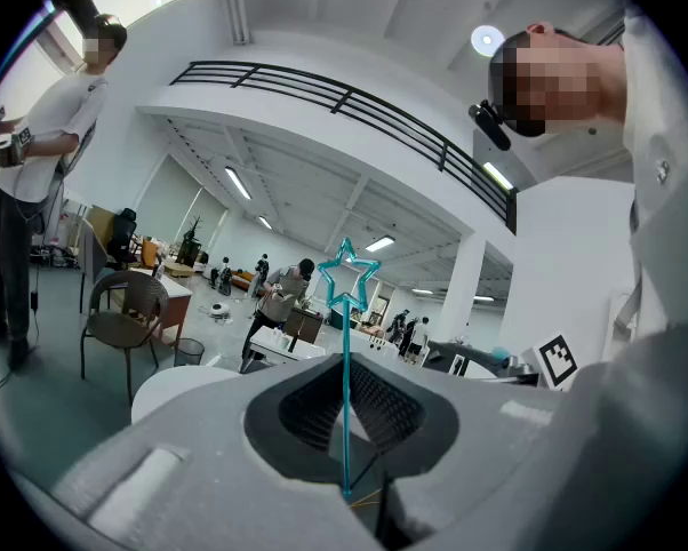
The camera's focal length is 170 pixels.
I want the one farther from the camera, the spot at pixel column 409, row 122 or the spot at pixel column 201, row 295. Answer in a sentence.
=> That's the spot at pixel column 201, row 295.
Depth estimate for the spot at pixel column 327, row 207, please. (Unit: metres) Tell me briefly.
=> 3.3 meters, roughly.
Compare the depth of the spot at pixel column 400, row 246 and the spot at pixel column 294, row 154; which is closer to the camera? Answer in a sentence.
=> The nearer one is the spot at pixel column 294, row 154.
